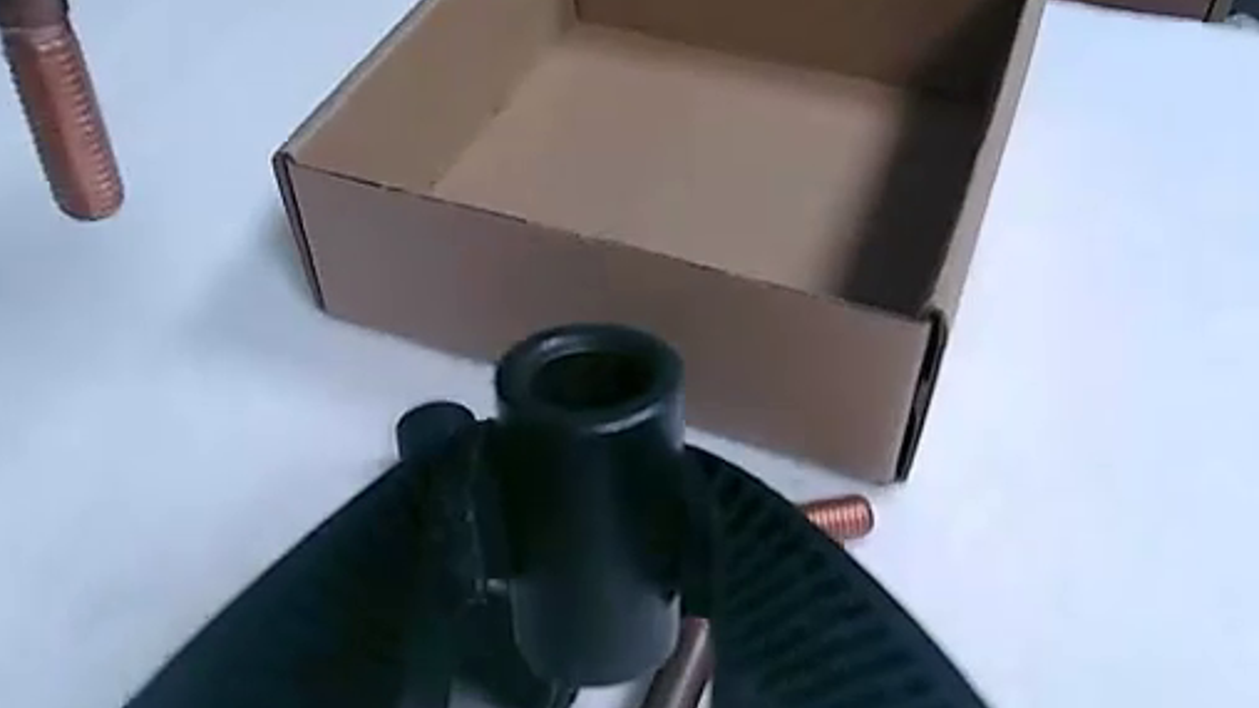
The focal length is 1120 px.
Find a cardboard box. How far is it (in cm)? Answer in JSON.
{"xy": [691, 115], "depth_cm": 35.5}
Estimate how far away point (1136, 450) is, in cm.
25.9
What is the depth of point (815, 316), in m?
0.234
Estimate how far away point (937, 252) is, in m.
0.306
